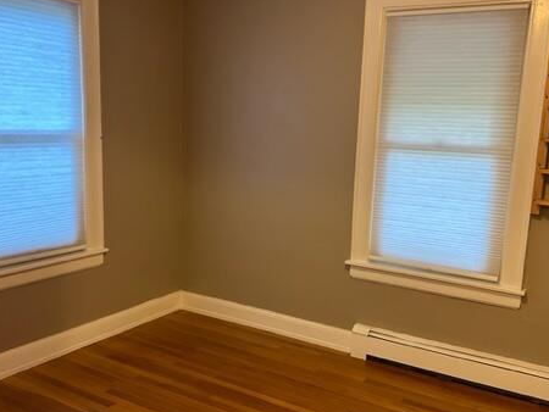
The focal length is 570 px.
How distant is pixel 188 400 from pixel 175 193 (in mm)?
1602

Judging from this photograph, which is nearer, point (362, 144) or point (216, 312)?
point (362, 144)

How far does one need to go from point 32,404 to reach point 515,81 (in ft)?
9.36

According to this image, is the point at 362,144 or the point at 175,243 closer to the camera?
the point at 362,144

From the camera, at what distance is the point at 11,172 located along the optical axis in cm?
295

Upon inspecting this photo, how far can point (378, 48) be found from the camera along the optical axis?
10.4 ft

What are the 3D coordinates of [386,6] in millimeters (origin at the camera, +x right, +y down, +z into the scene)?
(606, -1079, 3122)

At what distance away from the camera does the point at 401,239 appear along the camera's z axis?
3.26 m

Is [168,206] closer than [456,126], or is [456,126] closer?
[456,126]

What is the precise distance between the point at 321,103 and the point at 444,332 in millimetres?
1510

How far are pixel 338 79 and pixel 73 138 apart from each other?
60.9 inches

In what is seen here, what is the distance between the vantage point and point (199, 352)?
3.41 meters

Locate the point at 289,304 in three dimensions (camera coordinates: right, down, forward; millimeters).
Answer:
(100, 643, 3689)

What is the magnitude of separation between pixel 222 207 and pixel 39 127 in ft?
4.27

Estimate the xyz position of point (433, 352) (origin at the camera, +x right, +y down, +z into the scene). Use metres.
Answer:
(0.89, 0.82, 3.14)

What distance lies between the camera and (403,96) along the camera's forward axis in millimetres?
3154

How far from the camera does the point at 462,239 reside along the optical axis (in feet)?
10.1

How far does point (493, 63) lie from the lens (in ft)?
9.46

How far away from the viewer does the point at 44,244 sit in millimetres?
3181

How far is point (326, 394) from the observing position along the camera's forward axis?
2939 mm

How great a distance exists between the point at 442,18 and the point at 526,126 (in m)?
0.71
